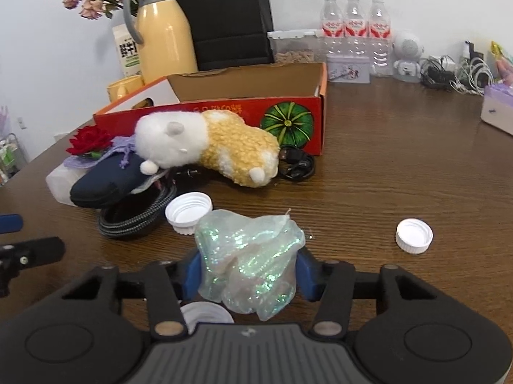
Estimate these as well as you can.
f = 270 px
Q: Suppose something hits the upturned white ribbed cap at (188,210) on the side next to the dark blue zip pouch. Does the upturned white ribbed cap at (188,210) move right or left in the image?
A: Right.
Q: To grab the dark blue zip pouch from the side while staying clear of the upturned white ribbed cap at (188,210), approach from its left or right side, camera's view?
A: Left.
